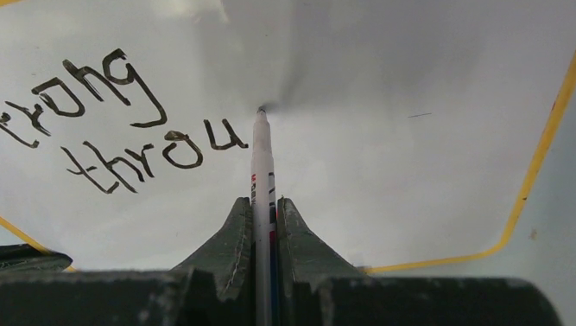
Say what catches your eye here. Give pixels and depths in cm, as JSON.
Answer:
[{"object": "whiteboard", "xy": [418, 126], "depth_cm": 20.0}, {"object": "white marker", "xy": [262, 169], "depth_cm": 14.0}]

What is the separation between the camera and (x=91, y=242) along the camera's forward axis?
0.877 feet

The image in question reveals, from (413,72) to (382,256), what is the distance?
17.5 cm

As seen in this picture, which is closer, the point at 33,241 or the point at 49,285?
the point at 49,285

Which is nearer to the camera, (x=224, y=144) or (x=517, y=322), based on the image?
(x=517, y=322)

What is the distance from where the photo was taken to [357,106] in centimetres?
18.8

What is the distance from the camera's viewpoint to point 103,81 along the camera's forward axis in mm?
167

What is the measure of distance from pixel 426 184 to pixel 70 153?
0.212 metres

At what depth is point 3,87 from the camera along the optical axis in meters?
0.166

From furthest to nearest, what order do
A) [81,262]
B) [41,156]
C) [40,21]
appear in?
[81,262] → [41,156] → [40,21]

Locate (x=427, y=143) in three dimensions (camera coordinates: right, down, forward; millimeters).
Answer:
(77, -11, 210)

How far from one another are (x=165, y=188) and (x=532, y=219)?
29.6 cm

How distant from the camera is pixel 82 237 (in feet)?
0.859

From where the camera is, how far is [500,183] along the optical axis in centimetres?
23.8

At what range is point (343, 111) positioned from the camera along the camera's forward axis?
189mm

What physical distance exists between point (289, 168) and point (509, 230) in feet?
0.588

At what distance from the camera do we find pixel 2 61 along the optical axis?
156 millimetres

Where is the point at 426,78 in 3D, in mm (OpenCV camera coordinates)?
(65, -40, 178)
